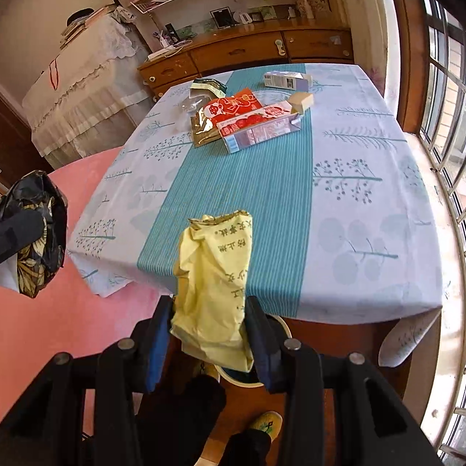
the depth at the pink sheet at [83, 332], in inches? Round it. Return JSON. -> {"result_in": 19}
Does the yellow paper bag at [210, 269] measure wider than 1.9 in across? Return JSON. -> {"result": false}
